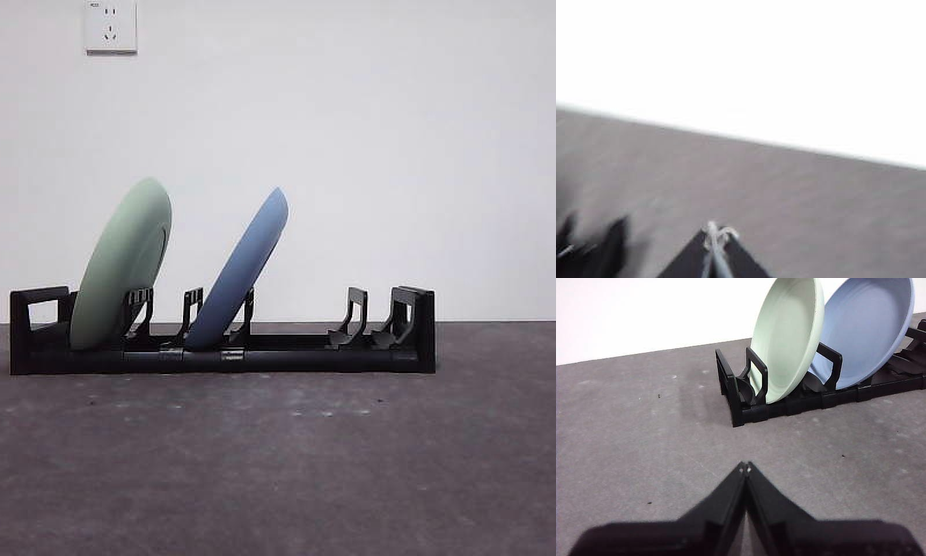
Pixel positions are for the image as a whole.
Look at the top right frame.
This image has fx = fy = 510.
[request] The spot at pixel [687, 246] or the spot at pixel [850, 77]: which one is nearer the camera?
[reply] The spot at pixel [687, 246] is closer to the camera.
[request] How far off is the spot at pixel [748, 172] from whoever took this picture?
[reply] It's 0.803 metres away.
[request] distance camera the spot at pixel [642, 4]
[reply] Roughly 0.760 metres from the viewpoint.
